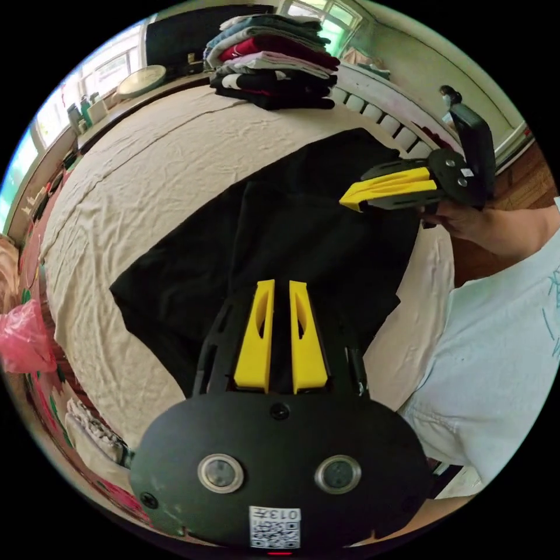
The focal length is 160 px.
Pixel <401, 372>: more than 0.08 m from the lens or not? Yes.
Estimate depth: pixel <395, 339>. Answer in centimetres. 19.8 cm.
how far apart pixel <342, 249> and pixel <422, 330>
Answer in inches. 8.0 in.
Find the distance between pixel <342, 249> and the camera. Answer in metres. 0.190 m.
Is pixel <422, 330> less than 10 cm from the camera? No.
